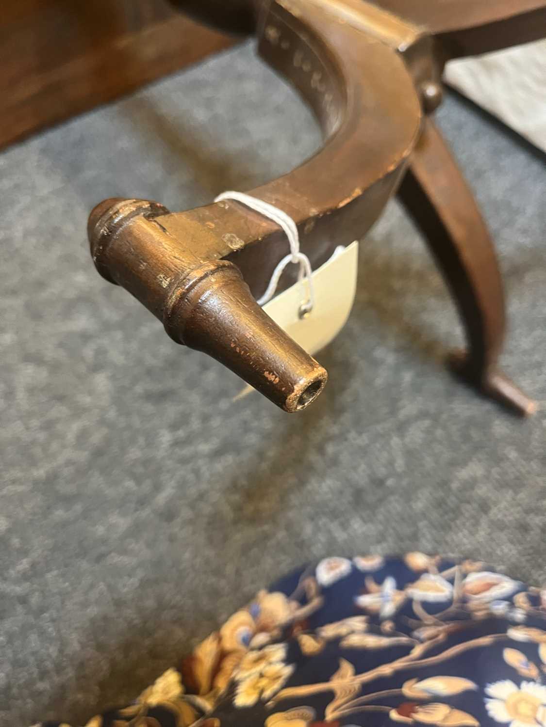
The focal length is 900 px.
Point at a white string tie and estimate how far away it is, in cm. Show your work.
Location: (292, 244)
Opposite edges: (249, 194), (311, 309)
Span in the image = sqrt((311 - 249)^2 + (309 - 194)^2) = 131 px
Real span: about 5.3 cm
Distance from the camera = focal length * real span / span in the image = 900 * 5.3 / 131 = 36.4 cm
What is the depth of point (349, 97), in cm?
42.3
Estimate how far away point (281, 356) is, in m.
0.318
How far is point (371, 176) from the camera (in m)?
0.393
